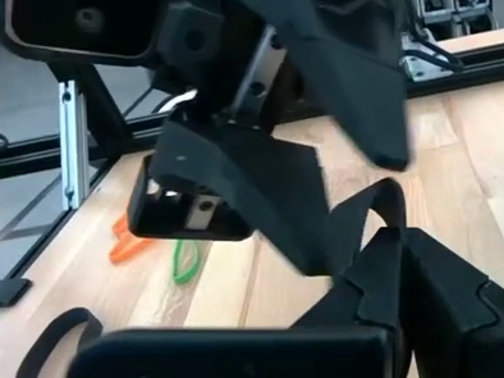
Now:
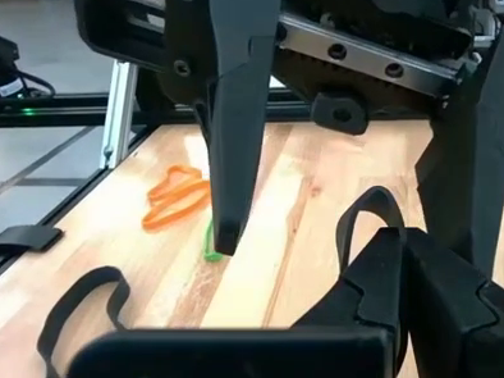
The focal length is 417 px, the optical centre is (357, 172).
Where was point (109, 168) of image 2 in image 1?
[73, 208]
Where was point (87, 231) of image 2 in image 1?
[55, 276]
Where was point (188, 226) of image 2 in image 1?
[155, 253]
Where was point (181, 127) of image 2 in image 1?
[142, 154]
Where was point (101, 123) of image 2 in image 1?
[60, 164]
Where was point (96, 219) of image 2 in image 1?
[64, 262]
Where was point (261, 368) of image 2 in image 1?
on the gripper
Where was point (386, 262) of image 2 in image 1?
on the gripper
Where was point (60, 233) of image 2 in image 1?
[28, 283]
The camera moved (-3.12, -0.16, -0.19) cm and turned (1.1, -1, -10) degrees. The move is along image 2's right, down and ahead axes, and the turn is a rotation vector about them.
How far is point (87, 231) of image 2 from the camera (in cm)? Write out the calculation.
Match in image 1: (55, 276)
Lens distortion: small
Without the rotation = (55, 276) rotated by (-1.1, 1, 10) degrees = (51, 230)
Shift in x = 51 − 87 = -36 px
Pixels from centre = 51 − 357 = -306 px
Depth = (focal length × move right − pixels from centre × move ahead) / shift = (417 × (-3.12) − (-306) × (-0.19)) / (-36) = (-1301.04 − 58.14) / (-36) = -1359.18 / (-36) = 37.8 cm
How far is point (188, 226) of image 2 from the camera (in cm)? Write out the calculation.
Match in image 1: (155, 253)
Lens distortion: small
Without the rotation = (155, 253) rotated by (-1.1, 1, 10) degrees = (152, 225)
Shift in x = 152 − 188 = -36 px
Pixels from centre = 152 − 357 = -205 px
Depth = (focal length × move right − pixels from centre × move ahead) / shift = (417 × (-3.12) − (-205) × (-0.19)) / (-36) = (-1301.04 − 38.95) / (-36) = -1339.99 / (-36) = 37.2 cm
